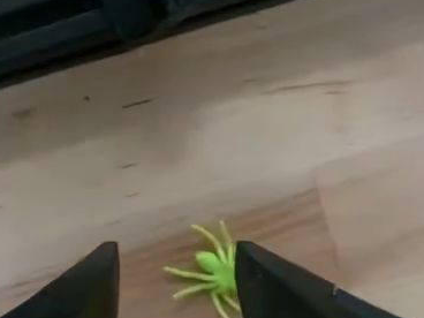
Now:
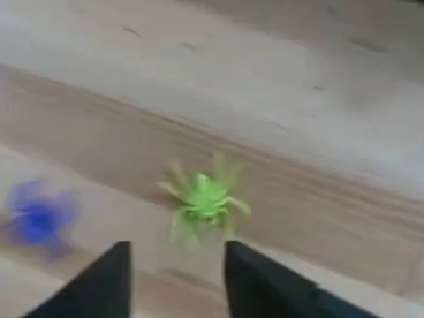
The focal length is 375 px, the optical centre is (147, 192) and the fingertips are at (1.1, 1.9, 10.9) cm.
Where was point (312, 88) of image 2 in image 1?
[122, 168]
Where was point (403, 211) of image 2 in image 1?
[285, 215]
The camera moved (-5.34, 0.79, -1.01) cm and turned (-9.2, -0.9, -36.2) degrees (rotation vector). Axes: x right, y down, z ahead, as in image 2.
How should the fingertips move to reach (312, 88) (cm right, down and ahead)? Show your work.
In image 1: (122, 168)
Lens distortion: small
Corrected for the turn = (122, 168) rotated by (9.2, 0.9, 36.2) degrees = (165, 102)
Disparity in x = 165 - 312 = -147 px
Pixels from centre = 165 - 147 = 18 px
Depth = (focal length · move right - pixels from centre · move ahead) / disparity = (375 · (-5.34) - 18 · (-1.01)) / (-147) = (-2002.5 - (-18.18)) / (-147) = -1984.32 / (-147) = 13.5 cm
Right of the camera = (x - centre x) · depth / focal length = (312 - 147) · 13.5 / 375 = 5.9 cm
Down from the camera = (y - centre y) · depth / focal length = (88 - 192) · 13.5 / 375 = -3.7 cm
Offset = (right, down, depth) - fingertips = (5.9, -3.7, 13.5) - (1.1, 1.9, 10.9) = (4.8, -5.6, 2.6) cm
Between the fingers? no
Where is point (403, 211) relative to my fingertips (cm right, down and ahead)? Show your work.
In image 1: (285, 215)
Lens distortion: small
Corrected for the turn = (285, 215) rotated by (9.2, 0.9, 36.2) degrees = (268, 237)
Disparity in x = 268 - 403 = -135 px
Pixels from centre = 268 - 147 = 121 px
Depth = (focal length · move right - pixels from centre · move ahead) / disparity = (375 · (-5.34) - 121 · (-1.01)) / (-135) = (-2002.5 - (-122.21)) / (-135) = -1880.29 / (-135) = 13.9 cm
Right of the camera = (x - centre x) · depth / focal length = (403 - 147) · 13.9 / 375 = 9.5 cm
Down from the camera = (y - centre y) · depth / focal length = (211 - 192) · 13.9 / 375 = 0.7 cm
Offset = (right, down, depth) - fingertips = (9.5, 0.7, 13.9) - (1.1, 1.9, 10.9) = (8.4, -1.2, 3.0) cm
Between the fingers? no
